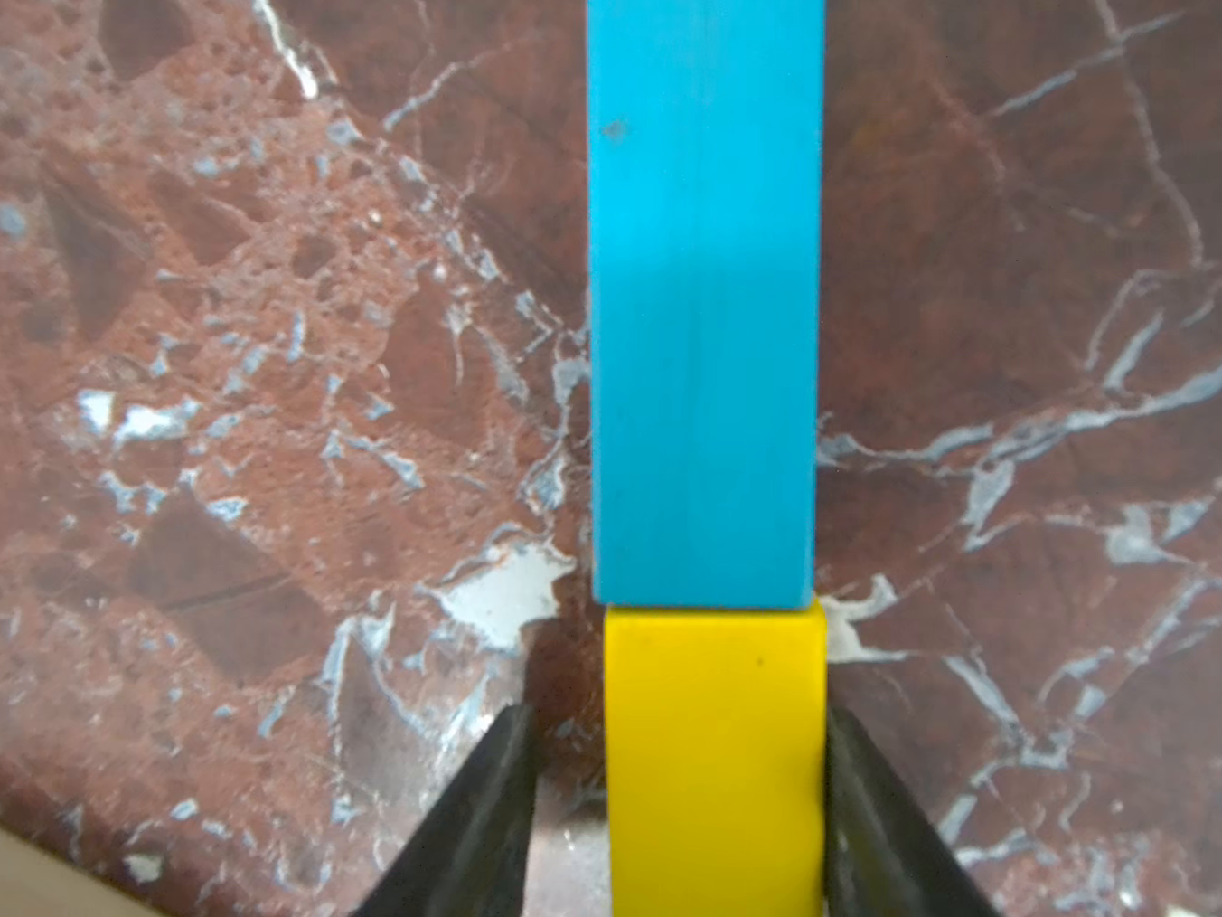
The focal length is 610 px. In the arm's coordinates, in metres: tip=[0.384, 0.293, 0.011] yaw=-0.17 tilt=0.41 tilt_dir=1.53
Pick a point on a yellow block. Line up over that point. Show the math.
Yellow block: pixel (715, 679)
Going straight down, the gripper lands at: (673, 730)
Error right in the image ~ 0.006 m
Error up in the image ~ 0.014 m
Image right, in the arm's axes = (cos(yaw), sin(yaw)) = (cos(-0.17), sin(-0.17)) = (0.986, -0.169)
Image up, in the arm's axes = (-sin(yaw), cos(yaw)) = (0.169, 0.986)
Move = error right * image right + error up * image up = 0.006 * (0.986, -0.169) + 0.014 * (0.169, 0.986) = (0.008, 0.013) m
Target = tip + move = (0.384, 0.293) + (0.008, 0.013) = (0.392, 0.306) m
Length of the move = sqrt(0.008**2 + 0.013**2) = 0.015 m
Lined up before moving (within 0.02 m)? 0.015 < 0.02, so yes
